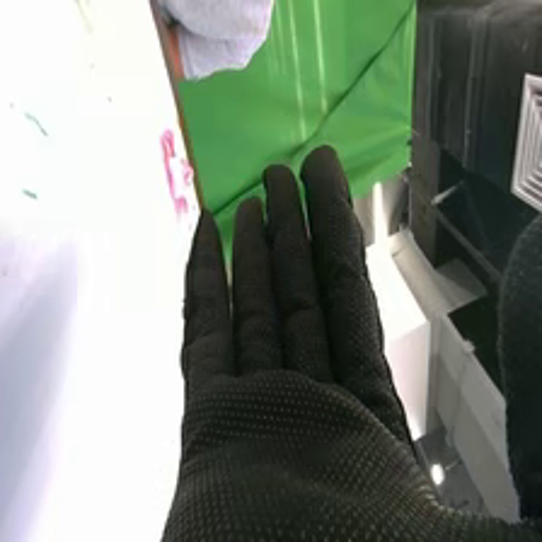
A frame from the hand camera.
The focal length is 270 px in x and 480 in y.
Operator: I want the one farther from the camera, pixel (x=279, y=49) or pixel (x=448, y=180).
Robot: pixel (x=448, y=180)
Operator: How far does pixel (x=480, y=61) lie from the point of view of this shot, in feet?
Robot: 5.7
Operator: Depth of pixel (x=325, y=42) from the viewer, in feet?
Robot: 4.4
